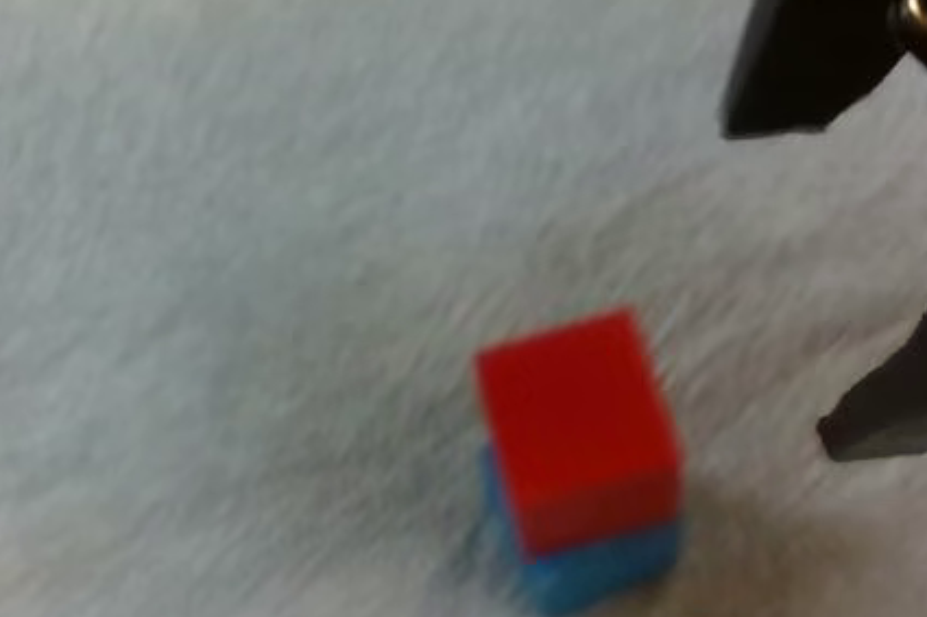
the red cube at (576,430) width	4.2 cm
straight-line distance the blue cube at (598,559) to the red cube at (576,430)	4.1 cm
